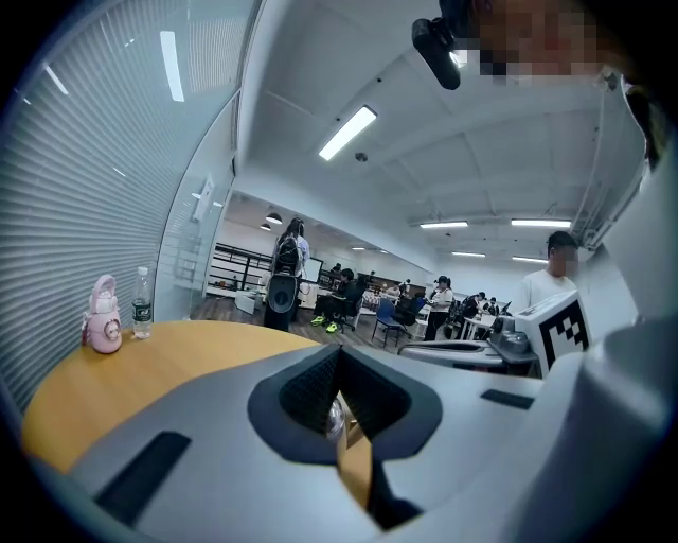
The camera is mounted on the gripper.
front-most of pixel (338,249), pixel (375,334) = pixel (375,334)
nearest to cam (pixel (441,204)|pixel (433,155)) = pixel (433,155)
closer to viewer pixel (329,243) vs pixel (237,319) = pixel (237,319)
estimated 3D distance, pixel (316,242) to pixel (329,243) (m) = 0.52
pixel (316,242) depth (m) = 5.90
